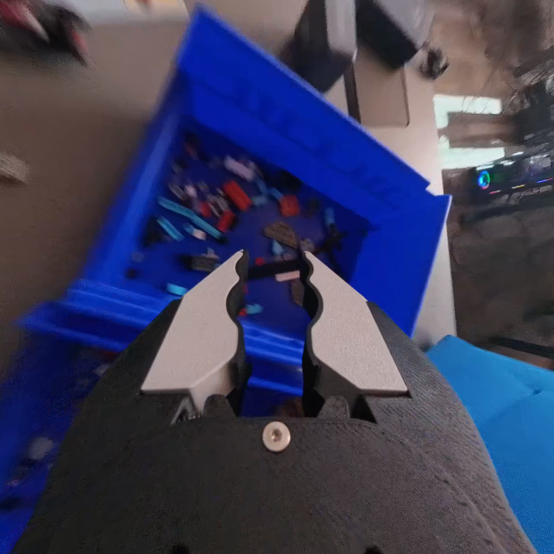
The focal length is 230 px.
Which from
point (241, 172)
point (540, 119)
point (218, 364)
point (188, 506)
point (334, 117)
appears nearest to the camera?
point (188, 506)

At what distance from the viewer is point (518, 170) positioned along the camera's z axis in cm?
154.8

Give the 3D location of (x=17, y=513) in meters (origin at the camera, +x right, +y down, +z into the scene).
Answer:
(-0.228, 0.207, 0.204)

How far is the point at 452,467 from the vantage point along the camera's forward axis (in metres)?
0.050

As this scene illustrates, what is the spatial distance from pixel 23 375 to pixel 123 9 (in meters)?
0.334

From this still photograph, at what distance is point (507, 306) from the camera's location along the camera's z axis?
77.48 inches

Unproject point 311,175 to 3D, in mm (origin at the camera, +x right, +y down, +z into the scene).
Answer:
(42, -123, 280)

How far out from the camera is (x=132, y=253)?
227 millimetres

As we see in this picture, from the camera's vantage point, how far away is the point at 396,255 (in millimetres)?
277

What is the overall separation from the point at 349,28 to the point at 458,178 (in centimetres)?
192.1

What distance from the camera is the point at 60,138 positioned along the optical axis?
20.9cm

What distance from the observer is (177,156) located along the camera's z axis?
24.1 cm

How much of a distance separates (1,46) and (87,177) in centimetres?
11.3

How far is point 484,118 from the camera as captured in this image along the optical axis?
5.688 feet

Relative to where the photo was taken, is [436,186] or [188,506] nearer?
[188,506]

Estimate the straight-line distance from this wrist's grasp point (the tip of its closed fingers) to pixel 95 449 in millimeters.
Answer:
121

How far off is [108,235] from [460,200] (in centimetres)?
215.7

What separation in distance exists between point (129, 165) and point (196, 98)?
0.092 meters

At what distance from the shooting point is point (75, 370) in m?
0.218

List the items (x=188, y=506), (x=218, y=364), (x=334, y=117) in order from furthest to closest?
(x=334, y=117) → (x=218, y=364) → (x=188, y=506)

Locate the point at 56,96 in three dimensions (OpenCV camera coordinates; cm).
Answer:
(-19.7, -16.1, 20.7)

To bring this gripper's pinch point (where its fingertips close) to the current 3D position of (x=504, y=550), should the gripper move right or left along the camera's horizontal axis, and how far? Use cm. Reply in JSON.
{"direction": "right", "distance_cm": 4.1}

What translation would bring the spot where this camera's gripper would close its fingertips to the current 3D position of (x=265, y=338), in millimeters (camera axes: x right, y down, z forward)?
(-9, 71, 59)

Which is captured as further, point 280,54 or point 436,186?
point 436,186

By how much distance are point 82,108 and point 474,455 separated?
33.8 centimetres

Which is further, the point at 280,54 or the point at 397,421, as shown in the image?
the point at 280,54

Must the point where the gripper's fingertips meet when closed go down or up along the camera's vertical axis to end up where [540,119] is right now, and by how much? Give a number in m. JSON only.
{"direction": "up", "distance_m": 1.190}
